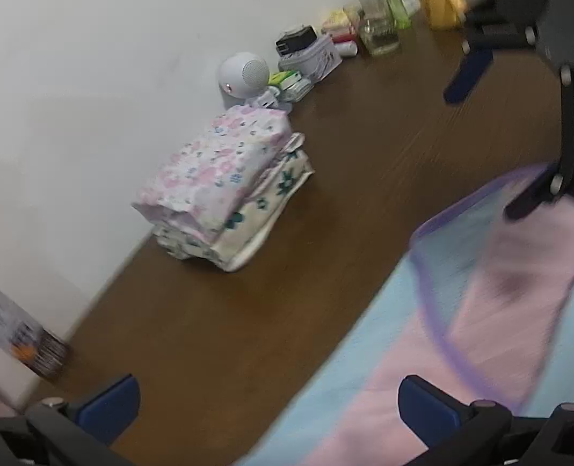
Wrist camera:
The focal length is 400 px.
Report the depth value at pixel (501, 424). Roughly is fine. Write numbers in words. seventy-seven millimetres
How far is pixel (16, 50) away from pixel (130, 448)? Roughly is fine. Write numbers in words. five hundred twenty-nine millimetres
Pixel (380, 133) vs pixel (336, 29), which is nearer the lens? pixel (380, 133)
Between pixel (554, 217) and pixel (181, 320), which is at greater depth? pixel (181, 320)
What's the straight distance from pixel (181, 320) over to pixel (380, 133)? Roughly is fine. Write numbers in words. three hundred twenty-eight millimetres
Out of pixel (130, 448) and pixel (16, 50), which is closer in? pixel (130, 448)
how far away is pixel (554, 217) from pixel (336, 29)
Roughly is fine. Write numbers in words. six hundred forty-one millimetres
